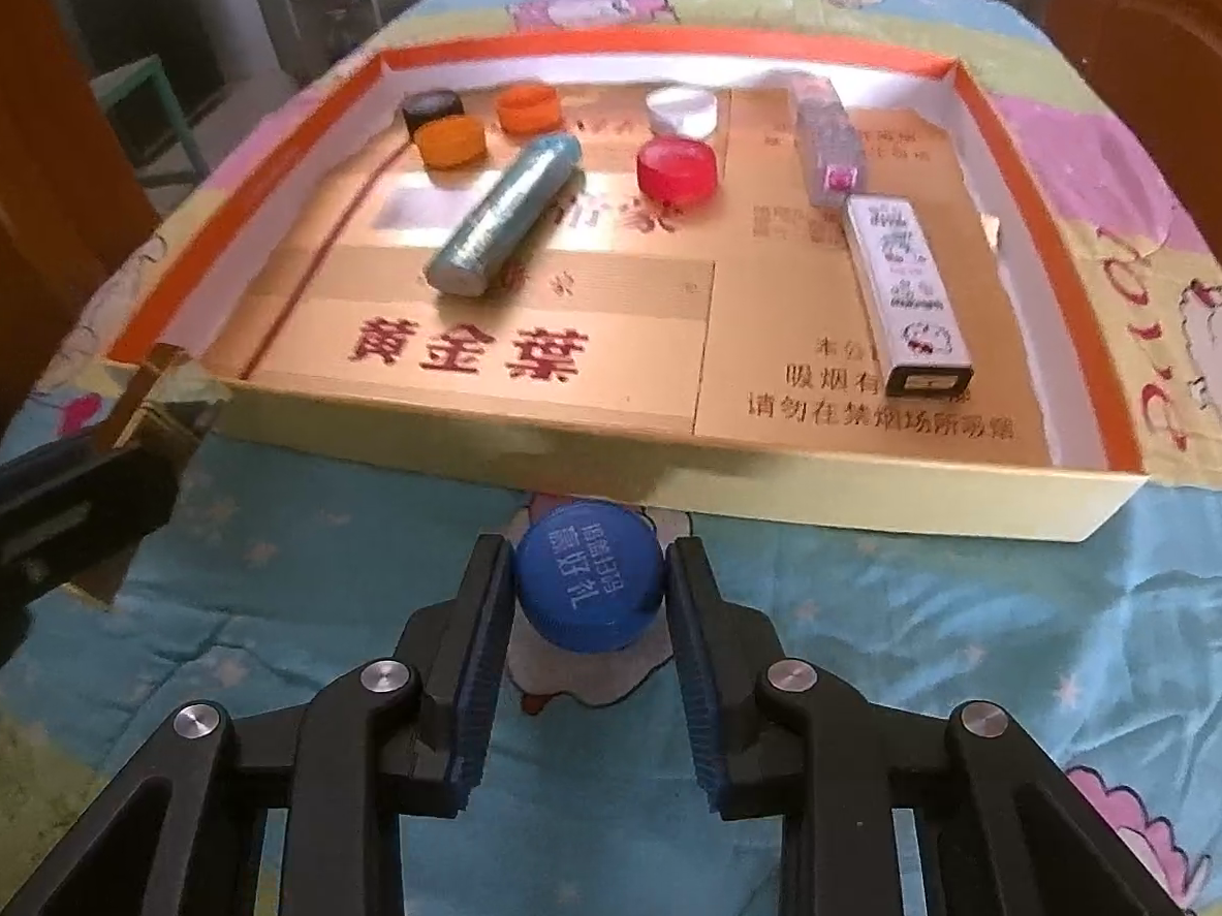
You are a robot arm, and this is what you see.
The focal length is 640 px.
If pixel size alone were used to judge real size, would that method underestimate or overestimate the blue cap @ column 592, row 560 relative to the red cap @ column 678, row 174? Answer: overestimate
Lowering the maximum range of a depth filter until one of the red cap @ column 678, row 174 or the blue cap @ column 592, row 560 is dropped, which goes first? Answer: the red cap
